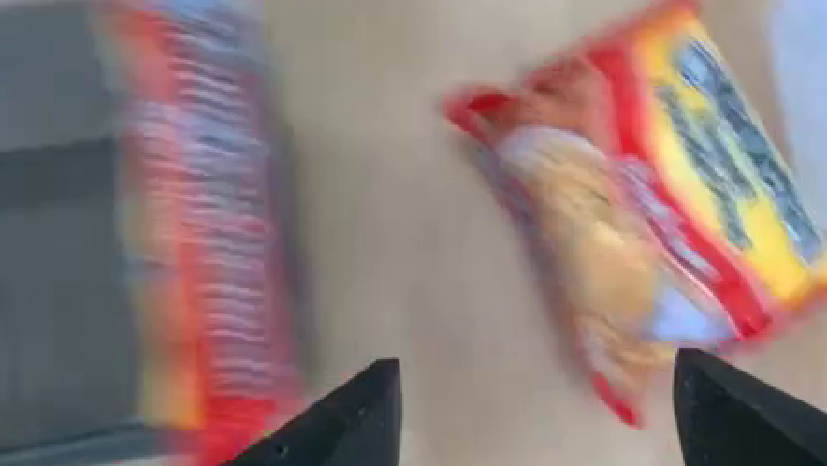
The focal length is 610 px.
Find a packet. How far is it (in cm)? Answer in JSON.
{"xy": [637, 173], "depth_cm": 22.5}
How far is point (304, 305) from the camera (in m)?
0.24
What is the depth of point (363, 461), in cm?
8.1
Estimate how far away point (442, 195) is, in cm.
25.4
